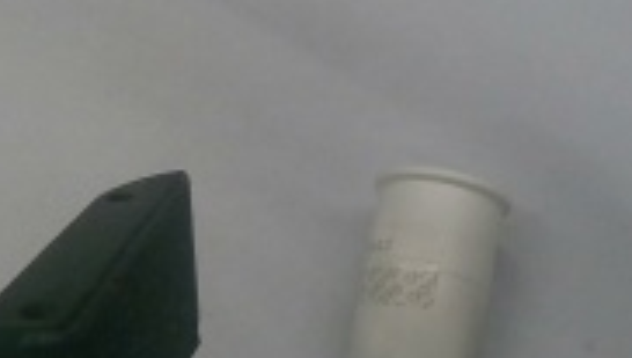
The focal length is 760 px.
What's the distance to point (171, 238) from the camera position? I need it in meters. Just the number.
0.089

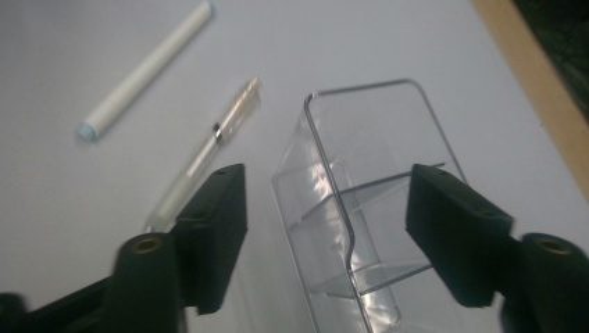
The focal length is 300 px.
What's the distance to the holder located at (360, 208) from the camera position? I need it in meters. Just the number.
0.228

